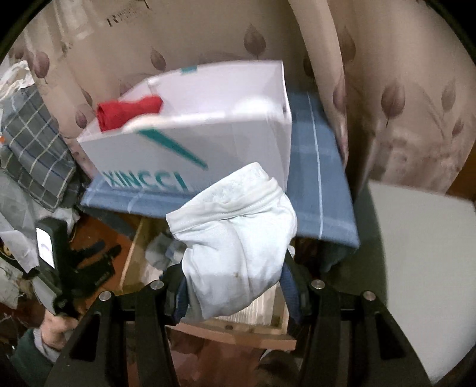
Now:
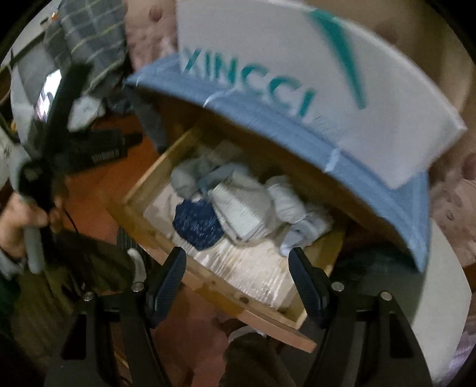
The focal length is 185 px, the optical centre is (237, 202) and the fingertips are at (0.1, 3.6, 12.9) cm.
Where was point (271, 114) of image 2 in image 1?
[171, 196]
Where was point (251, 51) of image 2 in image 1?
[133, 164]
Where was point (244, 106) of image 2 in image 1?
[152, 199]
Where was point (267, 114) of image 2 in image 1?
[168, 198]
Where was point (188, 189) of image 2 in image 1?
[161, 263]
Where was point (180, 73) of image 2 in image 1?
[111, 187]
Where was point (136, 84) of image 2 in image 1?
[88, 206]
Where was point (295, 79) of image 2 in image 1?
[163, 170]
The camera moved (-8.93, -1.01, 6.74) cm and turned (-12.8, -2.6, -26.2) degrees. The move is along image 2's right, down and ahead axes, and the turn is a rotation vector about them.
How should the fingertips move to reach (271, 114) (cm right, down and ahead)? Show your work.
Same point in image 1: (171, 196)
Lens distortion: too large to triangulate
Estimated depth: about 16.3 cm
Right of the camera: about 3.3 cm
Down from the camera: about -8.6 cm
Offset = (right, down, depth) - fingertips = (3.3, -8.6, 16.3) - (0.1, 3.6, 12.9) = (3.2, -12.2, 3.4) cm
Between the fingers? no
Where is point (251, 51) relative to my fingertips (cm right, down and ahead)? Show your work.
Same point in image 1: (133, 164)
Lens distortion: too large to triangulate
Estimated depth: about 12.4 cm
Right of the camera: about 1.3 cm
Down from the camera: about -13.4 cm
Offset = (right, down, depth) - fingertips = (1.3, -13.4, 12.4) - (0.1, 3.6, 12.9) = (1.2, -17.0, -0.5) cm
Between the fingers? no
